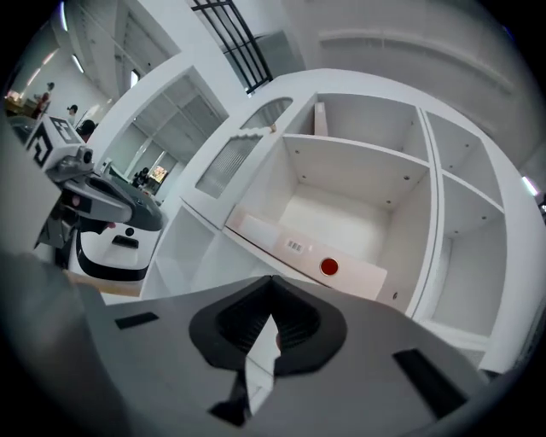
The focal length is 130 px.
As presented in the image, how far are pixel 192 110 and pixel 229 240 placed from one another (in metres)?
2.44

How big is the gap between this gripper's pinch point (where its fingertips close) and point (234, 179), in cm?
27.5

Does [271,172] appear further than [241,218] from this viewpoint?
Yes

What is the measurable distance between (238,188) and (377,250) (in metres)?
0.44

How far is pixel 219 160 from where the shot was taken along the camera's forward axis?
1.320 ft

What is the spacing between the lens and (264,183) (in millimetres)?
349

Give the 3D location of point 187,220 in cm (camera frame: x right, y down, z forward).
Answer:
(-33.7, 1.5, 44.4)

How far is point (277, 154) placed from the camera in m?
0.35

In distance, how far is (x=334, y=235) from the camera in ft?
1.32

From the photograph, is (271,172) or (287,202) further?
(287,202)

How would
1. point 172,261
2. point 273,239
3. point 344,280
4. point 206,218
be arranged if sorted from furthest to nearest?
point 172,261
point 206,218
point 273,239
point 344,280

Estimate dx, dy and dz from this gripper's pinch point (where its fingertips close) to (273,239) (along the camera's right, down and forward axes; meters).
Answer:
(0.005, -0.013, 0.119)

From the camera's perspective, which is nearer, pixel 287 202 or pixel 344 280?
pixel 344 280

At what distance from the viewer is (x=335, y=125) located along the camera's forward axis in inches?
18.01

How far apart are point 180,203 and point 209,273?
0.940 ft

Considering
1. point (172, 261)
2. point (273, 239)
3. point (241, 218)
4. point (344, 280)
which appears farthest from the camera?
point (172, 261)

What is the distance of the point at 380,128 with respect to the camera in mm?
352

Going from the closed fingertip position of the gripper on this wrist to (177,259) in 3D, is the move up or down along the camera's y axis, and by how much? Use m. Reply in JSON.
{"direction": "down", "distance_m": 0.127}

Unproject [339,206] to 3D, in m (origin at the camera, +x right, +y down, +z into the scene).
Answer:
(0.229, -0.035, 0.429)

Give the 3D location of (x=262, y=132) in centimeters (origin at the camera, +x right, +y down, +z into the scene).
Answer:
(-3.7, -25.9, 35.6)

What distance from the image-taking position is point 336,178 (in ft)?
1.23

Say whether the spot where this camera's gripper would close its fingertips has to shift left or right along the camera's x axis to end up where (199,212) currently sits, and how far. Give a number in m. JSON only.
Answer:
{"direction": "left", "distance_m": 0.204}

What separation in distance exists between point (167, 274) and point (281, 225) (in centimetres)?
43.9

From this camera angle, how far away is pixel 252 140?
1.215 feet

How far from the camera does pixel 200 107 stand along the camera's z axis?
1.39 m

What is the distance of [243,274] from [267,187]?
311 millimetres

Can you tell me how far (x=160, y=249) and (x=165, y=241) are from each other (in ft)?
0.12
